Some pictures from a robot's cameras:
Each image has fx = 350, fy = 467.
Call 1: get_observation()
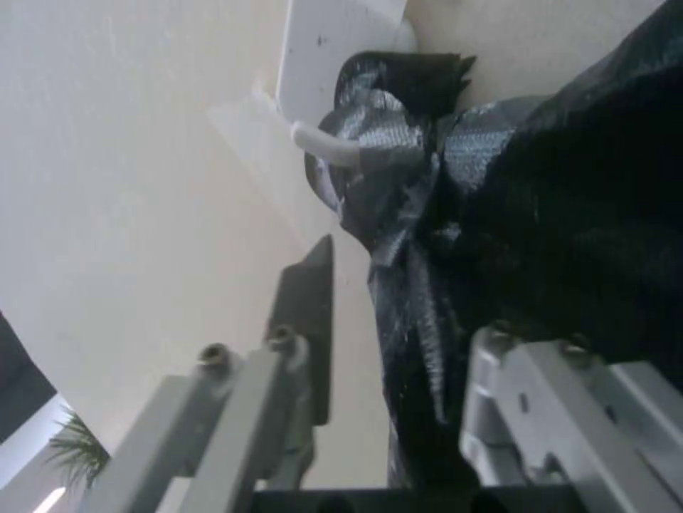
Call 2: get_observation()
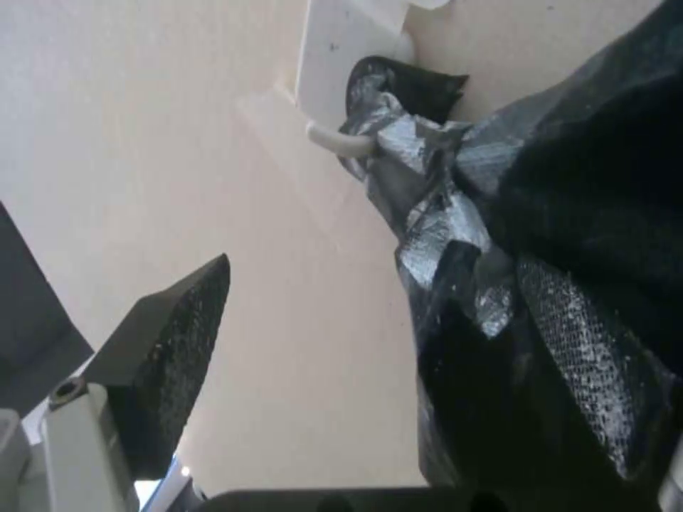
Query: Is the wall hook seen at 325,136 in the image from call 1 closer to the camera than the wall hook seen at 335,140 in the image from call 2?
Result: yes
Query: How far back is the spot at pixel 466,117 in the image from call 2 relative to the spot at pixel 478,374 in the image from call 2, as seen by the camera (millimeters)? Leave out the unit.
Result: 25
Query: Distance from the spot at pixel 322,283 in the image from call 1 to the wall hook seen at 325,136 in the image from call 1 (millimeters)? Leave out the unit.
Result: 34
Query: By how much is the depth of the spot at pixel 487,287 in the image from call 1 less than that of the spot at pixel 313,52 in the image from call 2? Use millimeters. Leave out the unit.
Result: 54
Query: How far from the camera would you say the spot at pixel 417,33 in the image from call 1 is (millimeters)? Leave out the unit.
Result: 117
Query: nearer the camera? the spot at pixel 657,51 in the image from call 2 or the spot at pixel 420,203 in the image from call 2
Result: spot at pixel 657,51 in the image from call 2
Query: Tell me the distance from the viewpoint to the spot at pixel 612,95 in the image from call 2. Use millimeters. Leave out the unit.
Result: 84
